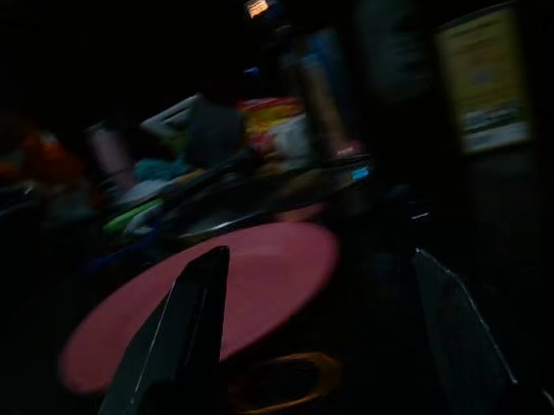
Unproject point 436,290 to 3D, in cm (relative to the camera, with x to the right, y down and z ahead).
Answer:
(3.8, 2.0, 9.4)

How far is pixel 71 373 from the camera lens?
0.854 ft

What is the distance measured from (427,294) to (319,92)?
1.117ft

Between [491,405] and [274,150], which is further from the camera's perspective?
[274,150]

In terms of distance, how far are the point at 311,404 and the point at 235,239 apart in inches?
8.18

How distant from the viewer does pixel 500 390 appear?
0.065 meters

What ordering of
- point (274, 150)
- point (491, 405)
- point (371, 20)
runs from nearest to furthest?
point (491, 405), point (371, 20), point (274, 150)

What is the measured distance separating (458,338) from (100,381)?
0.234m

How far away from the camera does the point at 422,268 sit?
10.2 centimetres

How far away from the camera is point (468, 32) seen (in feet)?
1.242

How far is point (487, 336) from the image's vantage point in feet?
0.233

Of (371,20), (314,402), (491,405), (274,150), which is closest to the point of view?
(491,405)

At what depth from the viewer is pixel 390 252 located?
28.9cm

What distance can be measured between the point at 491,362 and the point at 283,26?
0.371 metres

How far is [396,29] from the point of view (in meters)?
0.371

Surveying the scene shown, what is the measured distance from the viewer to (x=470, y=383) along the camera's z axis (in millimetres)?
76

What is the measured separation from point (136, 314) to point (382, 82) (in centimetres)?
30.7

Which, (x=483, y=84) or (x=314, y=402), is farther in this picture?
(x=483, y=84)

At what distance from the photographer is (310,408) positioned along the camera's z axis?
0.182m

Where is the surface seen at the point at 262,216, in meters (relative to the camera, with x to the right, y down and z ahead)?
(-0.015, 0.009, 0.418)

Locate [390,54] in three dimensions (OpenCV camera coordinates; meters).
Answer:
(0.109, -0.148, 0.376)

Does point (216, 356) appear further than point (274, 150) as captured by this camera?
No

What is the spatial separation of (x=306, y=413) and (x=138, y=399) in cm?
13.7
